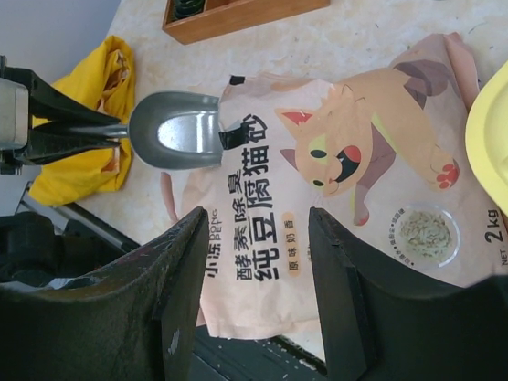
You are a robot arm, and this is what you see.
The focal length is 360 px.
- Sideways, where's the grey metal scoop located at (x=171, y=130) compared to the fingertips? No need to be exact.
- 4 inches left, approximately.
- how far in front of the tool tip is the grey metal scoop located at (x=171, y=130), along the approach
No need to be exact.
- Something like 7 inches.
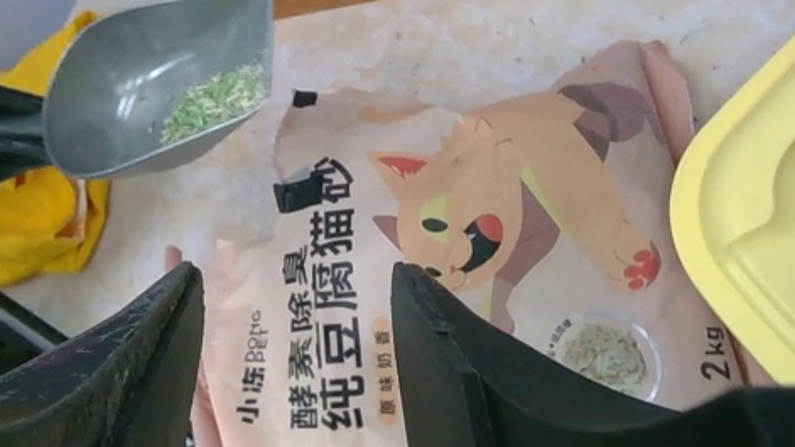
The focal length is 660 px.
- Sideways, where's the grey metal scoop located at (x=135, y=61) compared to the fingertips? No need to be exact.
- 3 inches left, approximately.
- how far in front of the tool tip is the grey metal scoop located at (x=135, y=61), along the approach
No need to be exact.
- Something like 7 inches.
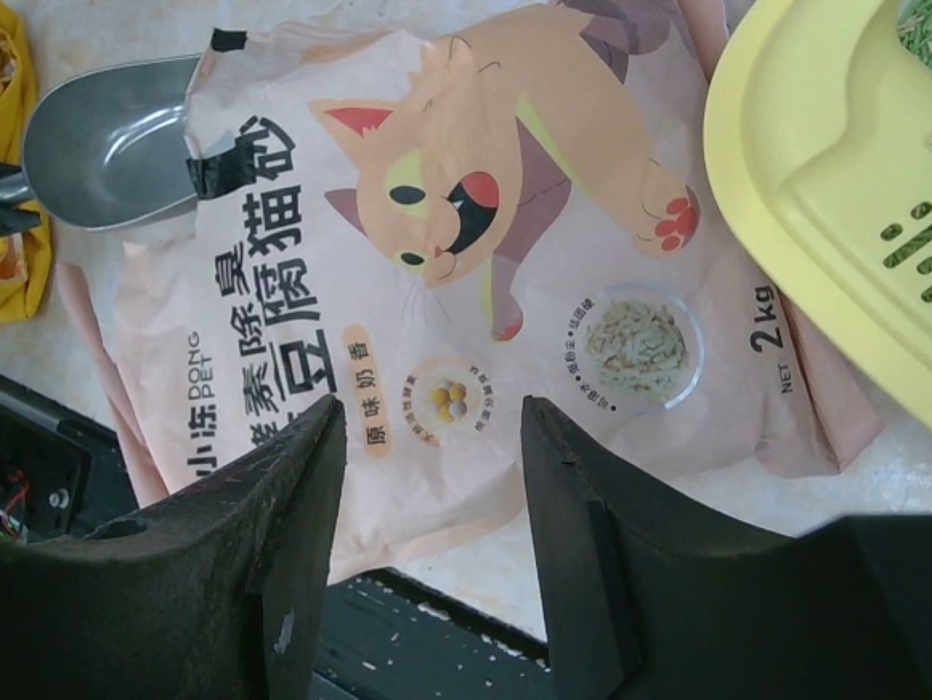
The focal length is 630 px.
- Sideways, where's the grey metal scoop located at (x=105, y=151) compared to the fingertips? No need to be exact.
- 7 inches left, approximately.
- how far in front of the tool tip is the litter box located at (x=834, y=170), along the approach
No need to be exact.
- Something like 3 inches.
